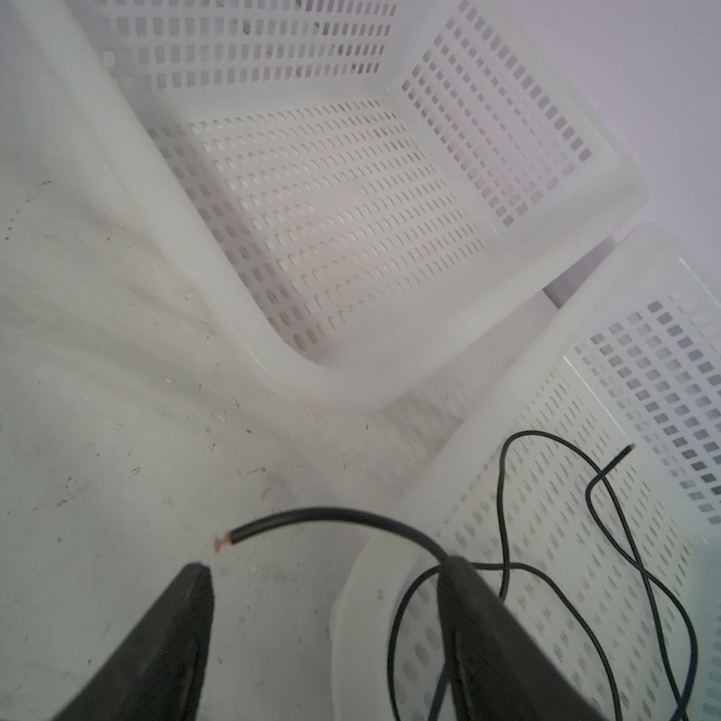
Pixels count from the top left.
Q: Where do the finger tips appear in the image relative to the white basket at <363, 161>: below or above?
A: Below.
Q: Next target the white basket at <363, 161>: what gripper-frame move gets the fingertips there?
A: Right 38 mm, then up 67 mm, then forward 300 mm.
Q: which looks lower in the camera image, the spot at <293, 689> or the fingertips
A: The spot at <293, 689>.
